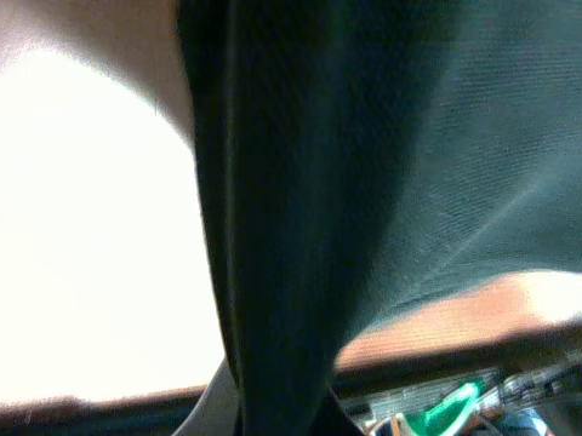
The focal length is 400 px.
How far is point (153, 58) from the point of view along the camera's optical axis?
7.6 cm

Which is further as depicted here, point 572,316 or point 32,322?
point 572,316

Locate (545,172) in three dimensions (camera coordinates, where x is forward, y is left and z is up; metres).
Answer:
(0.153, -0.096, 0.017)

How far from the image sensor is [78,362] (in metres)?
0.14

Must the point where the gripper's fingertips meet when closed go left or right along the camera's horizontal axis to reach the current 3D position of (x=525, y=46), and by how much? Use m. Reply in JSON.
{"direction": "right", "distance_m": 0.071}

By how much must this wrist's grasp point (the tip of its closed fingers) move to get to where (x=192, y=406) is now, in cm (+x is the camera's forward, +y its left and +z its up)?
(10.0, 4.4, -6.1)

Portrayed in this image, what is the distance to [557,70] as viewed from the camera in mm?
122

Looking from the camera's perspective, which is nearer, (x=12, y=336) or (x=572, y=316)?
(x=12, y=336)

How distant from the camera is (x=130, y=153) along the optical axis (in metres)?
0.09

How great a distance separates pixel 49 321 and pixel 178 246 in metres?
0.05

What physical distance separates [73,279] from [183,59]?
0.07 meters

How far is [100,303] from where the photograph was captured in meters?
0.12

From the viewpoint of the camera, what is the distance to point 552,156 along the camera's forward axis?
0.15 metres

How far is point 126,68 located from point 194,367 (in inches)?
5.58

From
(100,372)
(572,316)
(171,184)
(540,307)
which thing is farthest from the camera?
(572,316)

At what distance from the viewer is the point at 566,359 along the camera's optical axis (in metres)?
0.34

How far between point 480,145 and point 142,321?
130mm

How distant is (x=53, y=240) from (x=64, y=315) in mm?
36

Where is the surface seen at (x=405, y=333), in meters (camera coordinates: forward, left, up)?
(0.245, -0.070, -0.071)

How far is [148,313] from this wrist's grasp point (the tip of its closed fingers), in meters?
0.06

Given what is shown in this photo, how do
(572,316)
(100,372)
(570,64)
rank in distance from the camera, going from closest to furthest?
(570,64) < (100,372) < (572,316)

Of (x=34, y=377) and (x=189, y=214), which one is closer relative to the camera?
(x=189, y=214)

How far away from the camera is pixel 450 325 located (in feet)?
0.85

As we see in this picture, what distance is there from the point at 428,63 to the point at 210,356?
0.14 metres

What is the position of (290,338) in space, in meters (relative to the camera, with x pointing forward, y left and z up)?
(0.096, 0.000, -0.029)

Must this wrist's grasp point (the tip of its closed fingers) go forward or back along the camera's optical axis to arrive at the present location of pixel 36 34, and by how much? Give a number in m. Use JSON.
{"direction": "back", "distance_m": 0.028}

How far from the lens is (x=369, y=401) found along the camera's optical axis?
0.25 m
